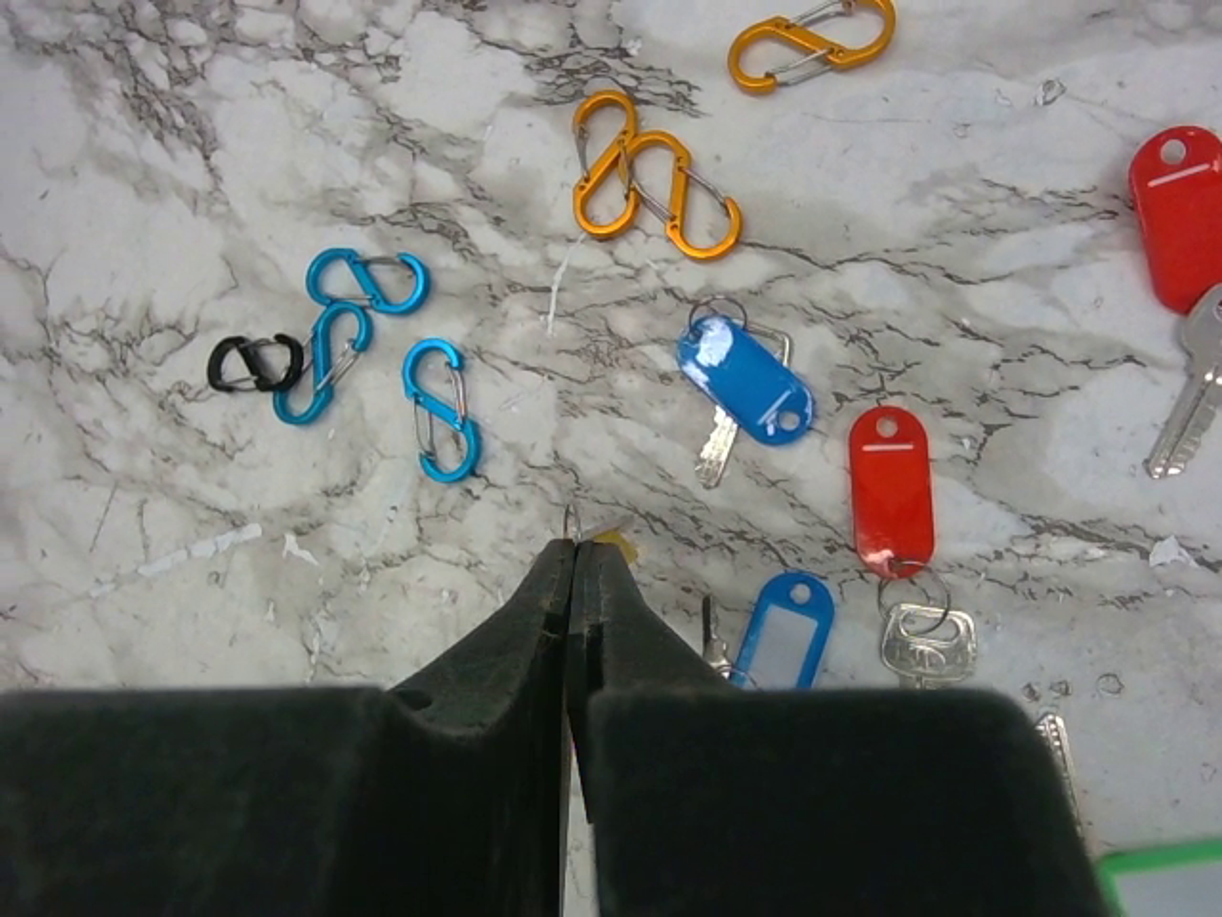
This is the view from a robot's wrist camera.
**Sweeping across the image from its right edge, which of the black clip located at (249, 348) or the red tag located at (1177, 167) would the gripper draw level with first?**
the red tag

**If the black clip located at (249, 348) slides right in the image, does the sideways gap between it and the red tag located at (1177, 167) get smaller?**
yes

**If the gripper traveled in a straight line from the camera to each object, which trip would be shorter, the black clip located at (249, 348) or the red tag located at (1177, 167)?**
the red tag

